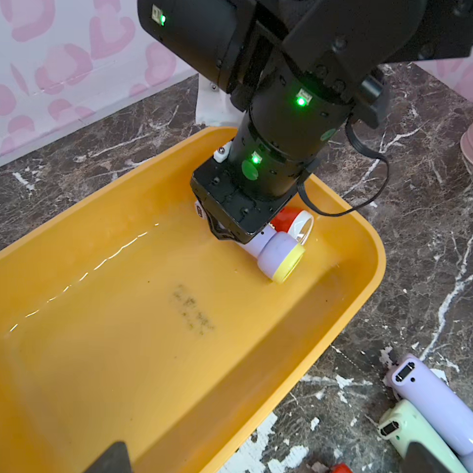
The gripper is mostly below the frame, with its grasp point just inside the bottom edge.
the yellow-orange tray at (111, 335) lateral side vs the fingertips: left
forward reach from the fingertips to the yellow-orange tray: 20.4 centimeters
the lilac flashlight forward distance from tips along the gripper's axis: 24.3 centimeters
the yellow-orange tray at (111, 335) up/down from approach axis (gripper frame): 11.4 centimeters down
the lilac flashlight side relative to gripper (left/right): right
